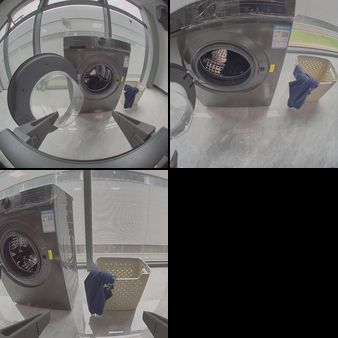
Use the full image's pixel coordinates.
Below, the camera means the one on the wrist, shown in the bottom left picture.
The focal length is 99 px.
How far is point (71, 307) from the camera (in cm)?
70.0
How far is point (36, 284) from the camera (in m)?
0.612
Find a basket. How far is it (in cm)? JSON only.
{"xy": [128, 283], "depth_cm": 59.7}
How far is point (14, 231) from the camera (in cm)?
46.1
